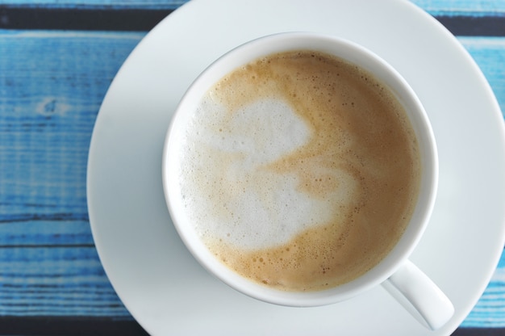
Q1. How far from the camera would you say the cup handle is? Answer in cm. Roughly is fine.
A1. 28 centimetres

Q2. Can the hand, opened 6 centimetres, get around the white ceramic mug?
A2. No

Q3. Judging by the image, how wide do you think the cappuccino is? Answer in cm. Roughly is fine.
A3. 9 centimetres

